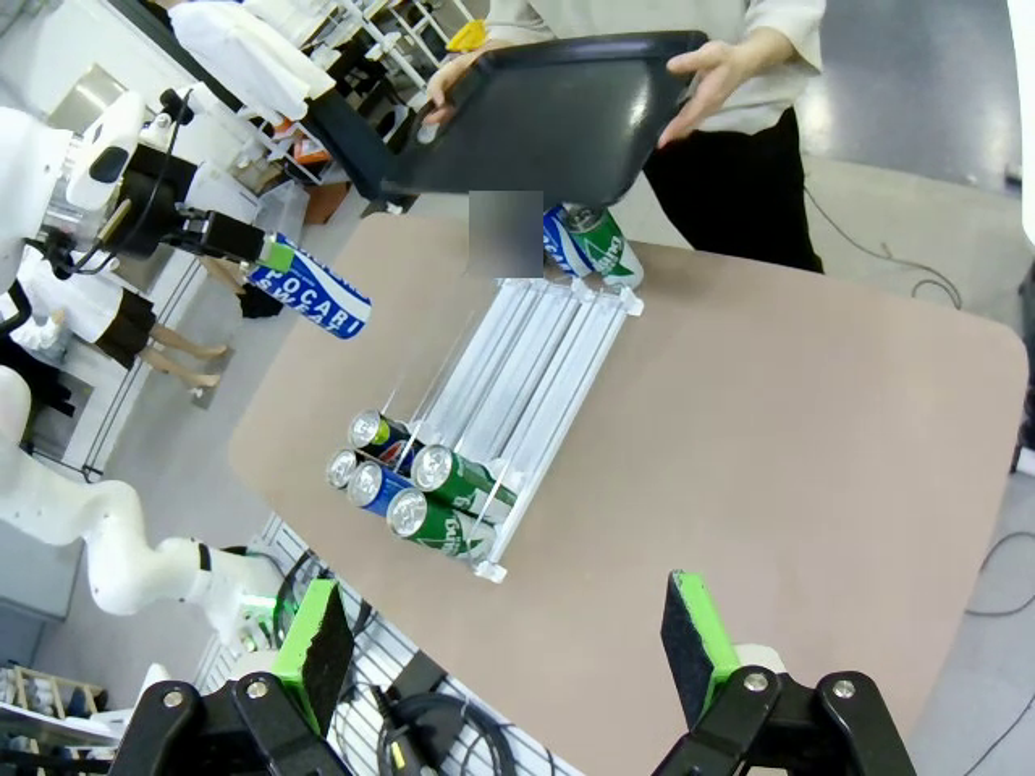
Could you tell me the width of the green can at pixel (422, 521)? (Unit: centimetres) 4.6 cm
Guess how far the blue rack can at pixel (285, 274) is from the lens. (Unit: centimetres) 46.4 cm
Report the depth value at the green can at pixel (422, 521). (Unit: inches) 22.4 in
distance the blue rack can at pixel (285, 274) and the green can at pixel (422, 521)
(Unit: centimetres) 26.9 cm
